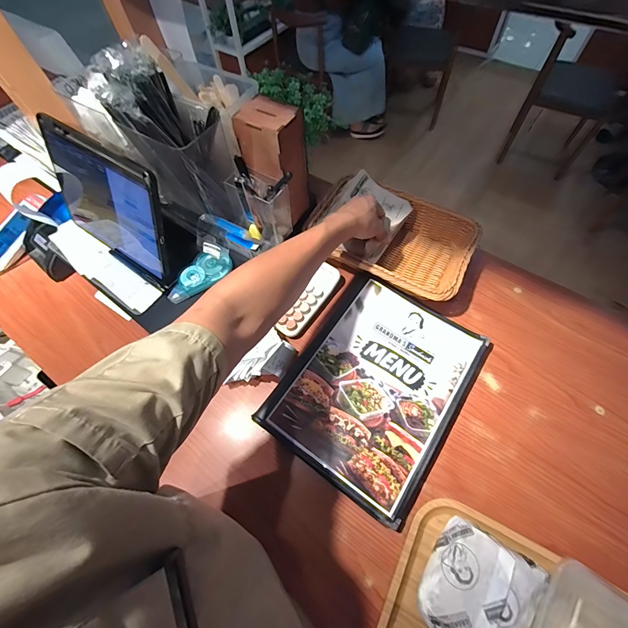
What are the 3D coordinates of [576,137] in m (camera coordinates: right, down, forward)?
(1.656, -1.111, 2.018)

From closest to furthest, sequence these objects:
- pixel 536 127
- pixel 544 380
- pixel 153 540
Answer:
pixel 153 540 → pixel 544 380 → pixel 536 127

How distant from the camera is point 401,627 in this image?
1.217 ft

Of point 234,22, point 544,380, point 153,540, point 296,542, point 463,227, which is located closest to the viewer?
point 153,540

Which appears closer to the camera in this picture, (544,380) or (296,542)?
(296,542)

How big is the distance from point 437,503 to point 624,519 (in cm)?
25.0

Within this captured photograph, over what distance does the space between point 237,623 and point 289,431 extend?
0.25m

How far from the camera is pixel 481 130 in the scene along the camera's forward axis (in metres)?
2.16

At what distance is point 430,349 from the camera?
0.52m

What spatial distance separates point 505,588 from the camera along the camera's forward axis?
1.145 feet

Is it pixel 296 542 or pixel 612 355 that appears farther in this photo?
pixel 612 355

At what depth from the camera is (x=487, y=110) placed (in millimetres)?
2237

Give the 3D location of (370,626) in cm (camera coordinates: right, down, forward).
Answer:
(6.6, 36.2, 37.1)

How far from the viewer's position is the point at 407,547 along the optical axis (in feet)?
1.32

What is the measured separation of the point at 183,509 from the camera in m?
0.21

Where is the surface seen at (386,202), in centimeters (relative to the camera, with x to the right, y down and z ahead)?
(13.7, -21.0, 60.2)

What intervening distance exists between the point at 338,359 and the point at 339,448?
0.434 ft

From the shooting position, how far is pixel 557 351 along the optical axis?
0.52 meters

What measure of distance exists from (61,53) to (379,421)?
4.687 feet

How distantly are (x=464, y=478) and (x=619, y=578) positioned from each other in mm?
206

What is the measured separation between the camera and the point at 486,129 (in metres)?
2.16

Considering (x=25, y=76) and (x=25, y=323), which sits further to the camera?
(x=25, y=323)

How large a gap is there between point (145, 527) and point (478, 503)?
43.0 cm
